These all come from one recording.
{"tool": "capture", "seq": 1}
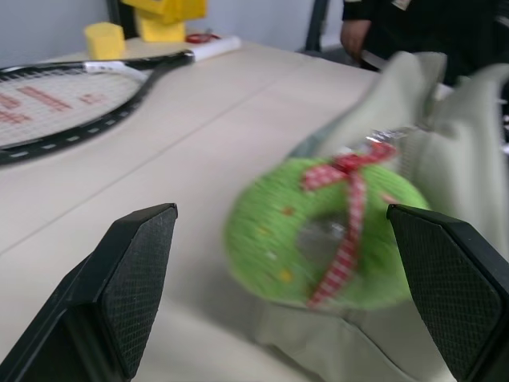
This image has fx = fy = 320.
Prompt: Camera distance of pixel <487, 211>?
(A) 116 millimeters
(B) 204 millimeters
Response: (A)

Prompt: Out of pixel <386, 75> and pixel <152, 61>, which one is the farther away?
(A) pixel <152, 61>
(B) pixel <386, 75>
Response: (A)

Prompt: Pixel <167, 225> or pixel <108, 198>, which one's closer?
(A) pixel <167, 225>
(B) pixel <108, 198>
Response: (A)

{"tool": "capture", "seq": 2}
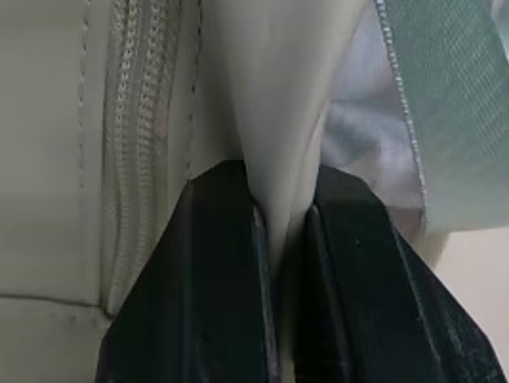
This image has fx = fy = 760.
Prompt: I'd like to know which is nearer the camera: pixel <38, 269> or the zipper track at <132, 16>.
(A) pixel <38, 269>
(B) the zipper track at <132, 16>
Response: (B)

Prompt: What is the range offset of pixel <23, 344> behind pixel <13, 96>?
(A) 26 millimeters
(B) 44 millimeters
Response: (A)

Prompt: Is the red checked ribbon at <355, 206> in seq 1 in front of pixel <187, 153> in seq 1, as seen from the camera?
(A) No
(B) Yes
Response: (B)

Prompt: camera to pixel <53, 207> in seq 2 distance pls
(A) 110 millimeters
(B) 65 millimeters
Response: (A)

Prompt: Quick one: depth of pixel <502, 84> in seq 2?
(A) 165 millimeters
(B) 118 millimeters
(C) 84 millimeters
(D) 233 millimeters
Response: (B)

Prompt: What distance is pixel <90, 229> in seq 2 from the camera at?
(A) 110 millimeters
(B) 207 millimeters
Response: (A)

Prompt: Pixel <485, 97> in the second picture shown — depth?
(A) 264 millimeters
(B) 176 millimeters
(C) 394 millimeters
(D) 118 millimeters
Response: (D)

